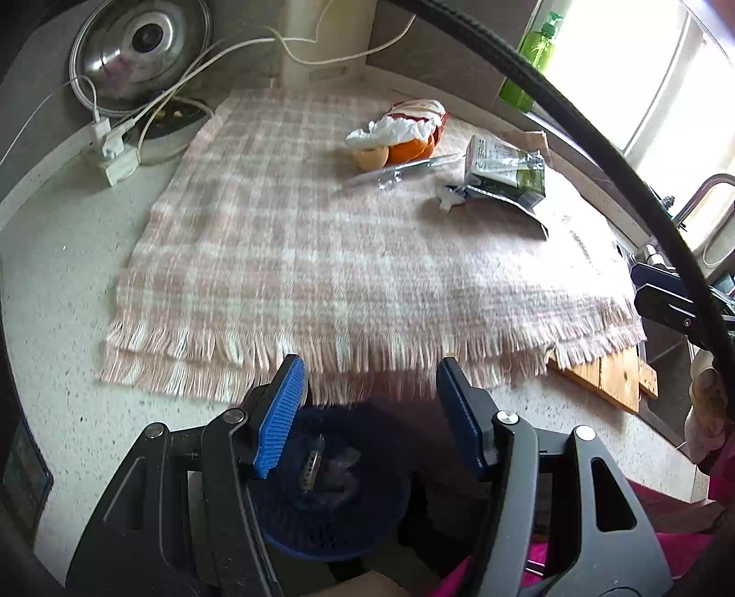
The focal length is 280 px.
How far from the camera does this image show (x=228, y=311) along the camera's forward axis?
185 mm

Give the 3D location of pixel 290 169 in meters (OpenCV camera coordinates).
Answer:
(-0.086, -0.134, 0.285)

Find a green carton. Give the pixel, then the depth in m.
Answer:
(505, 172), 0.298 m

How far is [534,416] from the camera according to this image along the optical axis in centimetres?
19.3

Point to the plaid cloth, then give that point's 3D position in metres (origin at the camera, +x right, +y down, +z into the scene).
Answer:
(348, 256), at (-0.016, -0.028, 0.232)

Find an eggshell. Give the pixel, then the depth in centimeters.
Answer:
(370, 158), 28.7 centimeters

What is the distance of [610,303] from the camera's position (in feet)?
0.834

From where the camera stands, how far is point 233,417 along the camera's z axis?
7.6cm

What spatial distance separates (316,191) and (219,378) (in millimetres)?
197

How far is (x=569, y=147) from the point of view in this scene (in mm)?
456

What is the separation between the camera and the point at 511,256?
26.1cm

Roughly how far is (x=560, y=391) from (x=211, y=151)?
0.464 metres

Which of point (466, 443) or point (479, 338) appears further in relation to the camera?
point (479, 338)

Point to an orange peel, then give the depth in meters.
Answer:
[410,149], 0.308 meters

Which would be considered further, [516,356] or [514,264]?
[514,264]

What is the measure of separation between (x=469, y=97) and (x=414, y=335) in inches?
23.23

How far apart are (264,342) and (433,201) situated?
9.02 inches

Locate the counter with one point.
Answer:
(55, 285)

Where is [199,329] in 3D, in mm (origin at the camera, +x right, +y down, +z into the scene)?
(-120, 28, 175)

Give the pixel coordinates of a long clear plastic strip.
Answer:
(394, 171)

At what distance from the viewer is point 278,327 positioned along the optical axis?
0.190 meters

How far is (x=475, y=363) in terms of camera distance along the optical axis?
0.674ft

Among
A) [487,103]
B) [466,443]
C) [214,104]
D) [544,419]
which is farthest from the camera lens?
[487,103]
